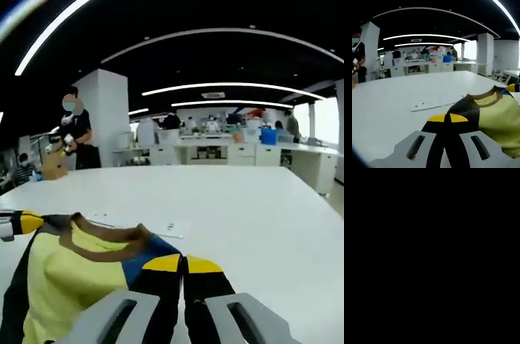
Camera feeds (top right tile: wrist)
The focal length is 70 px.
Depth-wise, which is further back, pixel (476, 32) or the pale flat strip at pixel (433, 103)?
Pixel (476, 32)

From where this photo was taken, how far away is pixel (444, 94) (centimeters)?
39.3 cm

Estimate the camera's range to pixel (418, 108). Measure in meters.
0.285 m

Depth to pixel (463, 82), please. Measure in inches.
21.4 in

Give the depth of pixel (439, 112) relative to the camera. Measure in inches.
10.3 in

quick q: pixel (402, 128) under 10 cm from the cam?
No

